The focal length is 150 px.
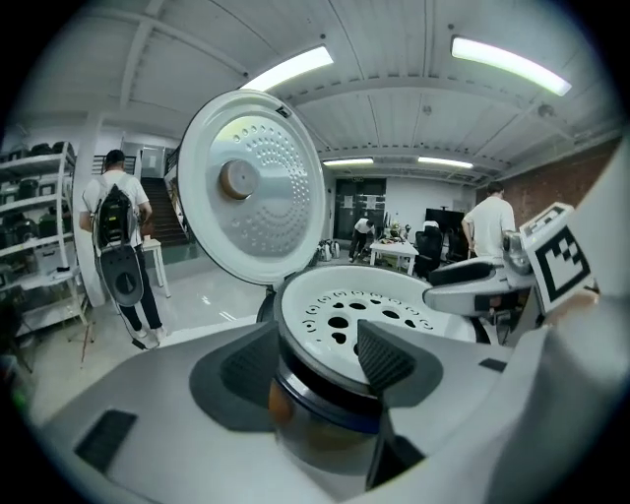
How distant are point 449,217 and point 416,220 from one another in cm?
103.1

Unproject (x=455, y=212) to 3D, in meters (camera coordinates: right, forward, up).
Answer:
(4.047, 3.414, 1.120)

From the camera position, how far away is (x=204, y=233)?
0.10 metres

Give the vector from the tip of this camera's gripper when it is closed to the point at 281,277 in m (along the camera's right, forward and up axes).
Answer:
(-0.059, 0.087, 0.016)

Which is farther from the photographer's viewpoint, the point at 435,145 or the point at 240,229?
the point at 435,145

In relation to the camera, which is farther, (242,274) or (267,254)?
(267,254)

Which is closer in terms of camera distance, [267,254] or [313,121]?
[267,254]

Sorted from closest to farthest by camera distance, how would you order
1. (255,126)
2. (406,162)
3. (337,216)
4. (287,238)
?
(255,126), (287,238), (406,162), (337,216)

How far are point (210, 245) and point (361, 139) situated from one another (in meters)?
3.66

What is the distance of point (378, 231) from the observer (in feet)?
7.20

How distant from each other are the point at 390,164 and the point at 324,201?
428.8 centimetres

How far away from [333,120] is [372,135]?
90.5 centimetres

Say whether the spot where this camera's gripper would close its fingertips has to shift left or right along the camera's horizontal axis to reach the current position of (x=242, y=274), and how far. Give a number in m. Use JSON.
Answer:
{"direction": "left", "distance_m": 0.087}

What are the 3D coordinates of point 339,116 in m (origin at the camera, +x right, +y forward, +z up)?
(0.346, 2.012, 2.271)

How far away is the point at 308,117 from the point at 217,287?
3297mm

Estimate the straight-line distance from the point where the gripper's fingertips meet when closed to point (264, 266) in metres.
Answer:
0.11

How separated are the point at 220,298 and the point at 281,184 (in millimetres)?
2338

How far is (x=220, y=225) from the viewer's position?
0.12 m

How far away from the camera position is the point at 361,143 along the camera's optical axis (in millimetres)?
2874

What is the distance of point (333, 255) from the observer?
3999 mm

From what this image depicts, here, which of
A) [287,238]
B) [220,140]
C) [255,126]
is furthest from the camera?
[287,238]

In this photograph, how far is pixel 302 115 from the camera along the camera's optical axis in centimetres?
202.0

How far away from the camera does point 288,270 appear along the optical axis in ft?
0.71

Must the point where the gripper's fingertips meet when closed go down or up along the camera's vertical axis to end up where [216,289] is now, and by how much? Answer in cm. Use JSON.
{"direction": "down", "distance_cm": 59.3}

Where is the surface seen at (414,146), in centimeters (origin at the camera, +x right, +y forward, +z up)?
(210.3, 251.9, 227.4)

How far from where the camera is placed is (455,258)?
2.56 meters

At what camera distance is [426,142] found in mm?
2244
